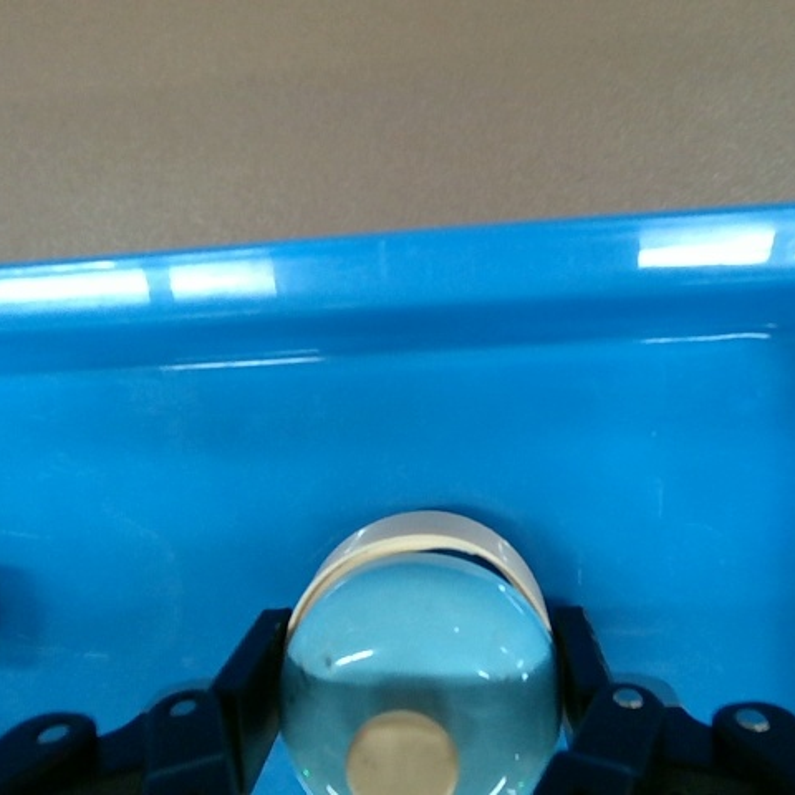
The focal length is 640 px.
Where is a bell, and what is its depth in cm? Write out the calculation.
Location: (421, 655)
Edge pixels: (285, 652), (555, 652)
Size in the image = 555 - 285 = 270 px
Physical size ~ 5.4 cm
Distance from the camera = focal length * physical size / size in the image = 640 * 5.4 / 270 = 12.8 cm
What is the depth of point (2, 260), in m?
0.165
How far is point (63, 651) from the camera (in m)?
0.177
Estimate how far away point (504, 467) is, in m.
0.156
